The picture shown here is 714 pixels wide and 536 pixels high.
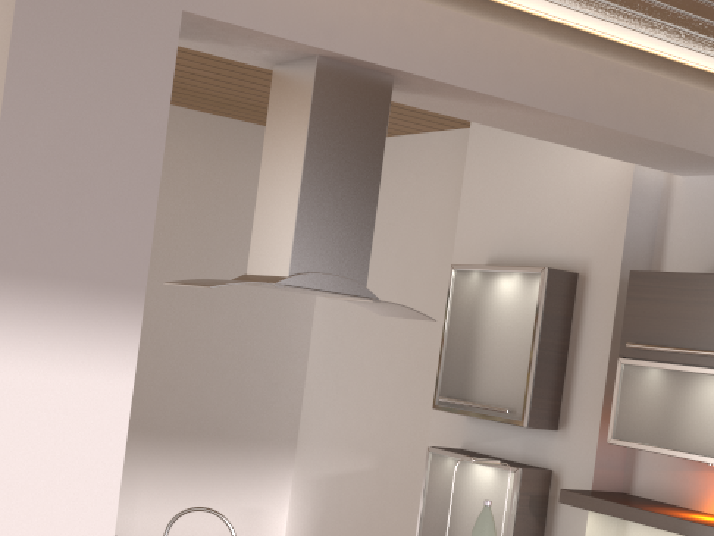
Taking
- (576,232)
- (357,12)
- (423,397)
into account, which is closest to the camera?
(357,12)

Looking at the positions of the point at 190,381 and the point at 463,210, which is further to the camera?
the point at 190,381

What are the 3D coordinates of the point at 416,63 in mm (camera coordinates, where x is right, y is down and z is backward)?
(164, -557, -3612)

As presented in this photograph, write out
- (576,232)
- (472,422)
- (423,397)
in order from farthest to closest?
(423,397), (472,422), (576,232)

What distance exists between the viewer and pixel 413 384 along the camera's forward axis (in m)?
5.97

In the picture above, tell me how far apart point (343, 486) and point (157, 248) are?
147 cm

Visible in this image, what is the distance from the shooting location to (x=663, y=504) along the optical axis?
4.47 metres

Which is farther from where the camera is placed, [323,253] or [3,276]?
[323,253]

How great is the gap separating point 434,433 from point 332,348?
4.03ft

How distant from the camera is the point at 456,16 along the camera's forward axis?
368 cm

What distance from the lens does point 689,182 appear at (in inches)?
184

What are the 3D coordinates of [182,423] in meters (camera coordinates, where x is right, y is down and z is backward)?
(-0.86, 0.77, -6.46)

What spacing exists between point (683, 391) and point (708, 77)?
3.37 feet

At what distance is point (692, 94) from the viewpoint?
416cm

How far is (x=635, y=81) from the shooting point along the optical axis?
4038mm

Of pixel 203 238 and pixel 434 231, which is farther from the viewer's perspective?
pixel 203 238

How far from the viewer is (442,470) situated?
5.16 meters

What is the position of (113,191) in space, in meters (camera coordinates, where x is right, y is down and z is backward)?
(-0.58, -0.18, -3.17)

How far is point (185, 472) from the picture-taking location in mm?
6474

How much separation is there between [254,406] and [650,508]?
284 centimetres

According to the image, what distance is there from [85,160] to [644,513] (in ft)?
7.16

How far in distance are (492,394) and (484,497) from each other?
395 millimetres

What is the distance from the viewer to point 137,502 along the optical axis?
250 inches
